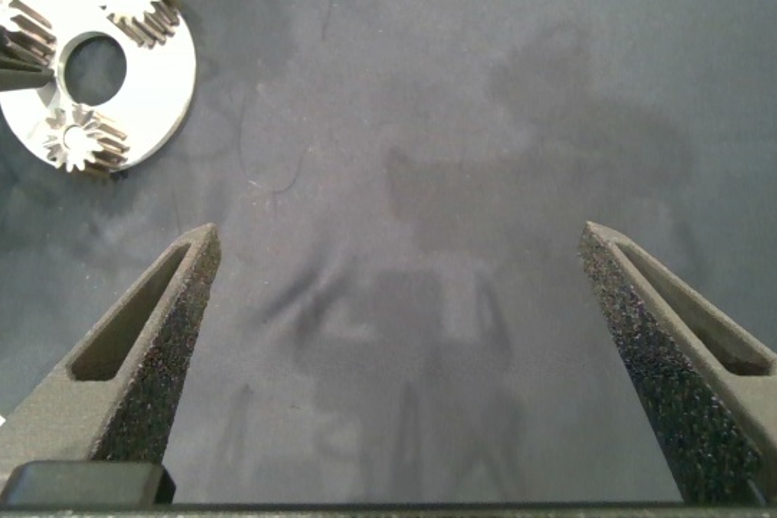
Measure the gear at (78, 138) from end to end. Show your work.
Actual size ≈ 5.3 cm
Edges: (47, 133), (126, 147)
Size in pixels = sqrt((126 - 47)^2 + (147 - 133)^2) = 80 px
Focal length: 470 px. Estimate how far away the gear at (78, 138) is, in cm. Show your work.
Distance from the camera = focal length * actual size / size in pixels = 470 * 5.3 / 80 = 31.1 cm
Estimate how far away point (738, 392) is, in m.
0.074
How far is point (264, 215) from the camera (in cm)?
30.4
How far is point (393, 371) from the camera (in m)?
0.291
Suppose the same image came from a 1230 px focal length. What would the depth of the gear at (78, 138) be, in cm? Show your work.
Distance from the camera = focal length * actual size / size in pixels = 1230 * 5.3 / 80 = 81.5 cm
